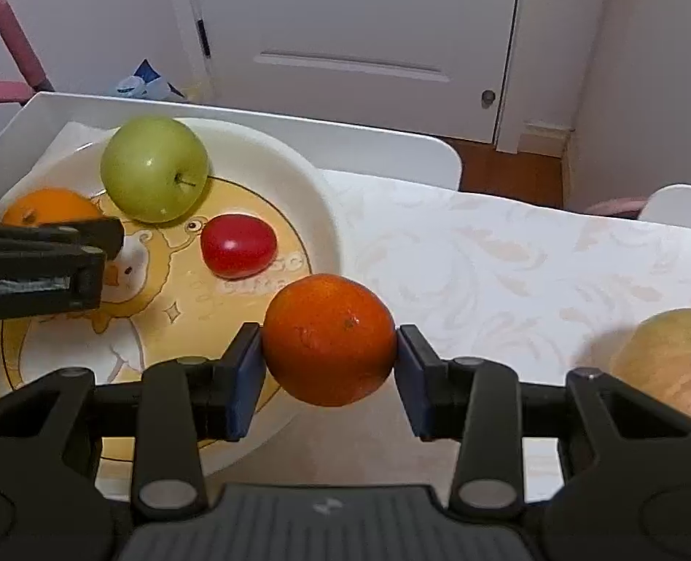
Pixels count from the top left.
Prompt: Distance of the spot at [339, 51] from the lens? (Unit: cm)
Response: Approx. 124.1 cm.

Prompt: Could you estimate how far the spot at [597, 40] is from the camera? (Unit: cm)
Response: Approx. 102.9 cm.

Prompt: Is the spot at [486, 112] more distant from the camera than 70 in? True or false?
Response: False.

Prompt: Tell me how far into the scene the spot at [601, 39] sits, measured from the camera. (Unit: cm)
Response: Approx. 100.5 cm.

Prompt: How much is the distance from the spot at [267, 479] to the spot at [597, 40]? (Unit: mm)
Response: Approx. 1172 mm.

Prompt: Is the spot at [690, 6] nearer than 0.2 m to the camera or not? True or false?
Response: False.

